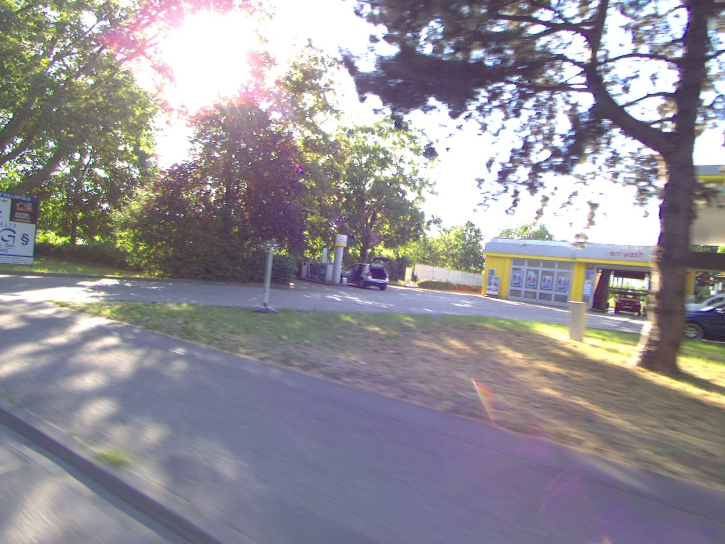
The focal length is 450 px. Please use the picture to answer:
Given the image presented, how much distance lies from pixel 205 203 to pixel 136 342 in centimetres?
1273

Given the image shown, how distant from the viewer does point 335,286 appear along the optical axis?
26.0 meters

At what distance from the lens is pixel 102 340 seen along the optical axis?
6986 mm

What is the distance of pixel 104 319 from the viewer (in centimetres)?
878

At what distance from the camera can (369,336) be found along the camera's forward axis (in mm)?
9161

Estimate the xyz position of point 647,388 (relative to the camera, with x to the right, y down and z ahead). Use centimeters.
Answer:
(440, 173, 664)

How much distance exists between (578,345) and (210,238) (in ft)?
48.5

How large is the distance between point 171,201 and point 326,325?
11.6 m

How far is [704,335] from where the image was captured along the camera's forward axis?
12289 mm

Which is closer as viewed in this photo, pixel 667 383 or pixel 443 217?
pixel 667 383

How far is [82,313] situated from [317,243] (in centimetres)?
2590

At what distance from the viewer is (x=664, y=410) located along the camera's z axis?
551 centimetres

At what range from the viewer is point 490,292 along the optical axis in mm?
32067

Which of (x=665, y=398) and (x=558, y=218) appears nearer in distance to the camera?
(x=665, y=398)

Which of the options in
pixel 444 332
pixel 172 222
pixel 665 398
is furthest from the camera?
pixel 172 222

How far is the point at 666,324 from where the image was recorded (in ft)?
24.4

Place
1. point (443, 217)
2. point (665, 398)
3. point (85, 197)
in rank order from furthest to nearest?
point (443, 217) → point (85, 197) → point (665, 398)

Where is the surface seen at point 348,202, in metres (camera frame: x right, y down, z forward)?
(-1.00, -4.89, 33.12)

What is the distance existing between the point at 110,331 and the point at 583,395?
7489 mm

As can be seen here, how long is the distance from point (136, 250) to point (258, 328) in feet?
41.9

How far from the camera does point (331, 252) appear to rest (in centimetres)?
3253

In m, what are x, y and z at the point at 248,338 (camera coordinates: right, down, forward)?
(-1.90, 1.08, 7.58)

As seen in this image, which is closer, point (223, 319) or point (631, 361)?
point (631, 361)
